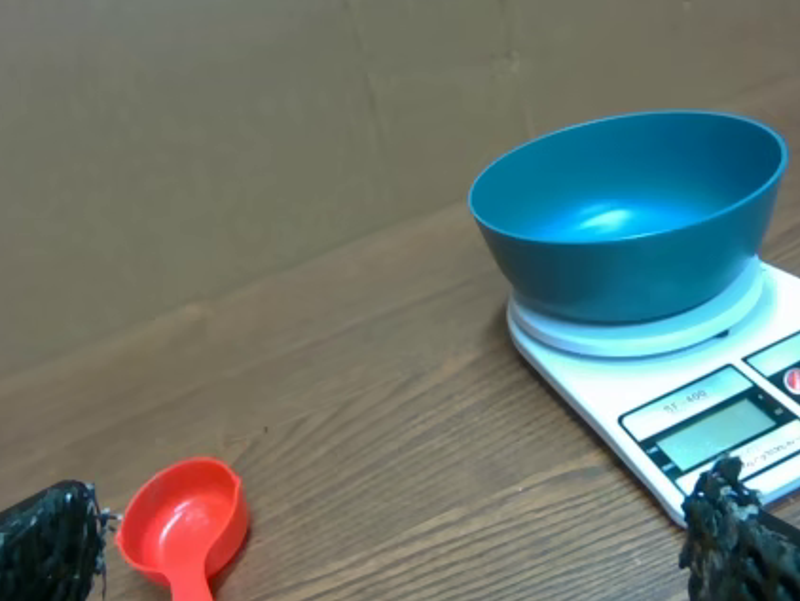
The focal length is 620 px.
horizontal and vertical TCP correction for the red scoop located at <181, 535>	Left: 117 millimeters, down: 185 millimeters.
